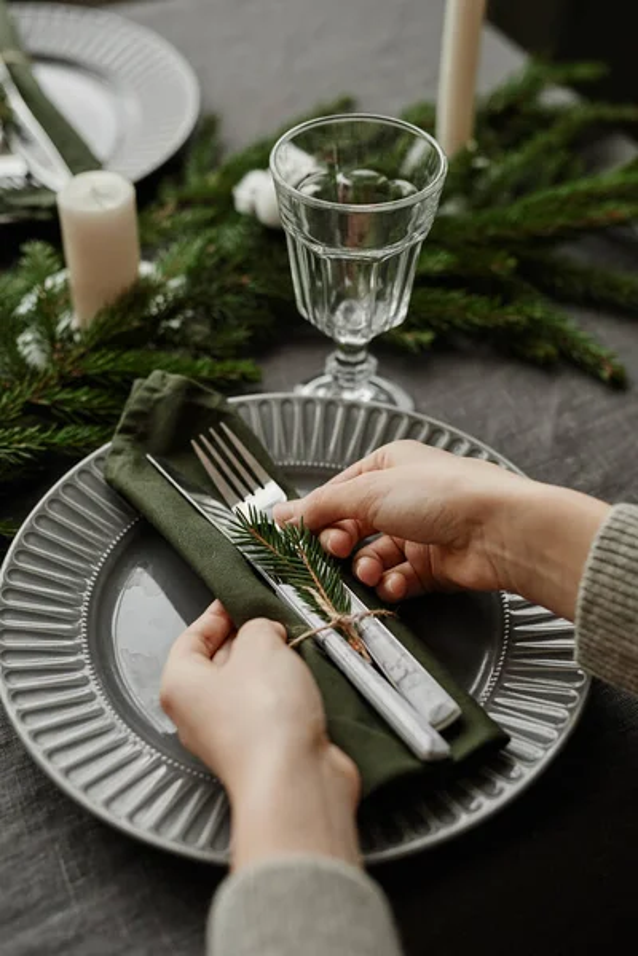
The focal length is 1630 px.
The clear drinking glass at pixel (356, 235) lies at a distance from the silver knife at pixel (326, 636) of about 21.5 centimeters.
The silver knife at pixel (326, 636) has a depth from the camera of 71.1 centimeters.
The white pillar candle at pixel (98, 239) and the dark green linen napkin at pixel (240, 585) are 24.9 centimeters apart.
The dark green linen napkin at pixel (240, 585) is at a depth of 73.3 centimeters.
